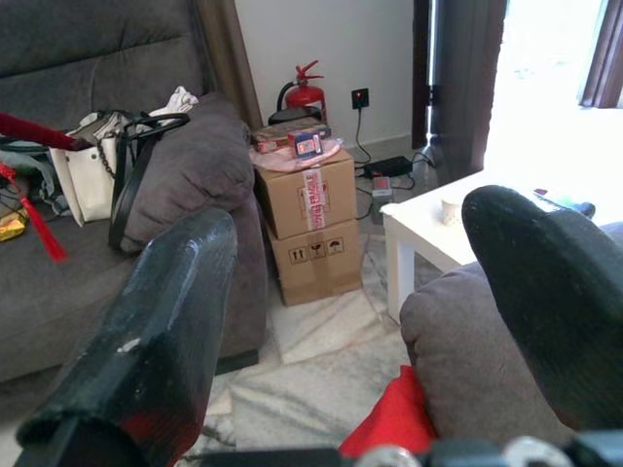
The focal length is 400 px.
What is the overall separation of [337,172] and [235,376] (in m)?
0.59

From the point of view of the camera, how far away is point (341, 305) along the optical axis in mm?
1168

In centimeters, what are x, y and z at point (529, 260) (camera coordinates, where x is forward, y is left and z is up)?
(7.6, -4.3, -0.6)

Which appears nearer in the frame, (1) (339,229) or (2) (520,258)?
(2) (520,258)

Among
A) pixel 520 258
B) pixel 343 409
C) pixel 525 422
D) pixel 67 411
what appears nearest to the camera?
pixel 67 411

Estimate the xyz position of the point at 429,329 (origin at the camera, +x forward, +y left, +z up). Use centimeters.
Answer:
(36.7, -11.3, -9.5)

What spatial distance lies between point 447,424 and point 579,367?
307mm

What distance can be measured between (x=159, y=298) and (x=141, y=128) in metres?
1.01

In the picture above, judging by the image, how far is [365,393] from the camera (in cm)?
92.4

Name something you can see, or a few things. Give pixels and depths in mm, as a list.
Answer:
- pillow (394, 419): 393 mm

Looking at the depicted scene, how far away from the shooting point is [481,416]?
303 millimetres

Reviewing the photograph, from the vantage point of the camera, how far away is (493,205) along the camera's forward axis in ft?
0.29

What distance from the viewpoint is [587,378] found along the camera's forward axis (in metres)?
0.07

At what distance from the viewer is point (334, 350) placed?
1038 mm

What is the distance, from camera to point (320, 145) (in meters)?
1.01

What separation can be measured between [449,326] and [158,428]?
0.33 metres

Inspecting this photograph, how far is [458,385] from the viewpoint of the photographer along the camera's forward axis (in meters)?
0.32

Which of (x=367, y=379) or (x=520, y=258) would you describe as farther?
(x=367, y=379)
